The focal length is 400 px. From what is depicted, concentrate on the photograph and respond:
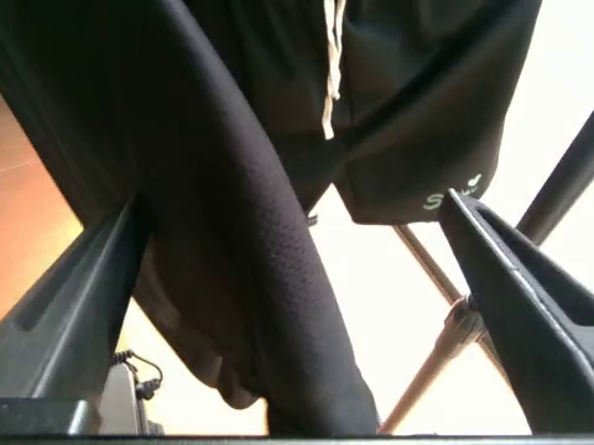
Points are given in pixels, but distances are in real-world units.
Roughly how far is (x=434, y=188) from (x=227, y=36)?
0.373 meters

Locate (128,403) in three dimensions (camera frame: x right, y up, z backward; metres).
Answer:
(-0.368, -0.396, -0.840)

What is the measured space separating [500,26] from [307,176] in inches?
11.34

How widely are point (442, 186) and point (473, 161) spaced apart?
54 mm

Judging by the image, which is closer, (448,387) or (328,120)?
(328,120)

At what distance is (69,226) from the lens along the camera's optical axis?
58.34 inches

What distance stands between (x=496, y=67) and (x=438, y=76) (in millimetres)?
66

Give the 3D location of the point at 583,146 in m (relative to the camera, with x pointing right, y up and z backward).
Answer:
(0.145, 0.039, -0.214)

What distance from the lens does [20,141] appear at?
1.812 metres

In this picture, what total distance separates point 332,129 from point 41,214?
1472mm

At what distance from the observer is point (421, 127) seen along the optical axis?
21.64 inches

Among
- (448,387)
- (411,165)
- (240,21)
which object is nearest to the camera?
(240,21)

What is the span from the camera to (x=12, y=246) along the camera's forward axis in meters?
1.431

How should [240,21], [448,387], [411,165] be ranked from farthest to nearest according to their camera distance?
[448,387] → [411,165] → [240,21]

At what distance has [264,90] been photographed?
0.466m

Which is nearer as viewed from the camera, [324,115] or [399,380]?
[324,115]

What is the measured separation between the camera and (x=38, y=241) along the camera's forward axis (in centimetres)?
144.4

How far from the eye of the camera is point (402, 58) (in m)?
0.464

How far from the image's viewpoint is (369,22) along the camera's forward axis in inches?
16.51

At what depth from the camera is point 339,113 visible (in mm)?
509

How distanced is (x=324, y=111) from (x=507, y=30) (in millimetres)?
211

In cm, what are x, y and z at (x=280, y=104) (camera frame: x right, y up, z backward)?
(-2.1, 14.2, -48.2)

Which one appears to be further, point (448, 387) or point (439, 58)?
point (448, 387)
